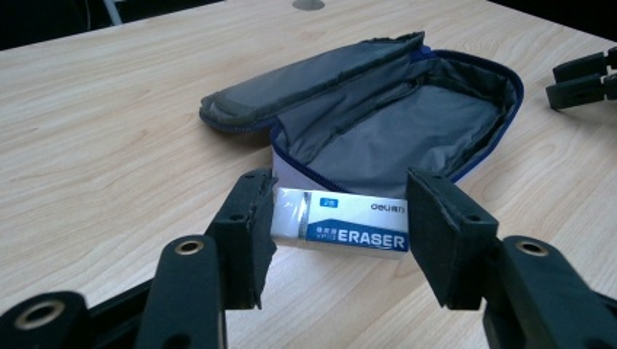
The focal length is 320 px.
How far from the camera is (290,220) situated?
3.70 inches

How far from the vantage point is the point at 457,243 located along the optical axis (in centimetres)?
7.0

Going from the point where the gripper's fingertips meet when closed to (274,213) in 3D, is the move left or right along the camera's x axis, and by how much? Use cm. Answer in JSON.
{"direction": "left", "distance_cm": 2.0}

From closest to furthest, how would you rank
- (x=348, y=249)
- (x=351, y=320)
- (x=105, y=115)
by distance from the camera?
(x=348, y=249), (x=351, y=320), (x=105, y=115)

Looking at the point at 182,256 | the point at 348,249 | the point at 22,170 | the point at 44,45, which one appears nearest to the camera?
the point at 182,256

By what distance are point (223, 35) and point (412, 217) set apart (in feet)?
1.276

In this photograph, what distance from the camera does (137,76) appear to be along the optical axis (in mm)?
333

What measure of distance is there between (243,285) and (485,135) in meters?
0.228

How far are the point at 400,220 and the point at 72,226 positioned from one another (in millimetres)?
218

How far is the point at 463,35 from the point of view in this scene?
0.417 m

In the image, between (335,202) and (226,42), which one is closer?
(335,202)

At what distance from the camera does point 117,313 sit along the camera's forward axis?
0.062 m

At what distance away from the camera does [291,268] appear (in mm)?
192

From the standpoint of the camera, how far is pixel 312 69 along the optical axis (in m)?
0.277

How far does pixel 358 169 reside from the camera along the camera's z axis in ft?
0.780

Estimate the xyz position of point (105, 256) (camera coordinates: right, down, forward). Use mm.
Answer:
(-126, 51, 194)

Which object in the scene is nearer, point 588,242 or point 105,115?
point 588,242

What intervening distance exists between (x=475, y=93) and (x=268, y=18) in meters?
0.296

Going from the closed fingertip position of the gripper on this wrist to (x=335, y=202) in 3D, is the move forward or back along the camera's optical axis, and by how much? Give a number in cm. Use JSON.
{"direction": "back", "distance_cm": 1.7}

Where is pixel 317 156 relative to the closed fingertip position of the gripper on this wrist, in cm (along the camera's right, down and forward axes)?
(-0.2, -2.2, 13.4)

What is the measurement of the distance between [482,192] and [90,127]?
0.329 metres

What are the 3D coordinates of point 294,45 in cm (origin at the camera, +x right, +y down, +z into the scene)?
(-1.7, -15.8, 38.6)

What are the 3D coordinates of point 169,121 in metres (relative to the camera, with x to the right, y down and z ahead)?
(-0.125, -0.048, 0.284)

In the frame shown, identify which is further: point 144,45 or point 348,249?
point 144,45

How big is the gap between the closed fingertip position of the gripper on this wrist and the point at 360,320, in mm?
95

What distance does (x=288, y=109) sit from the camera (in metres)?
0.236

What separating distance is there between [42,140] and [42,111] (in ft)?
0.151
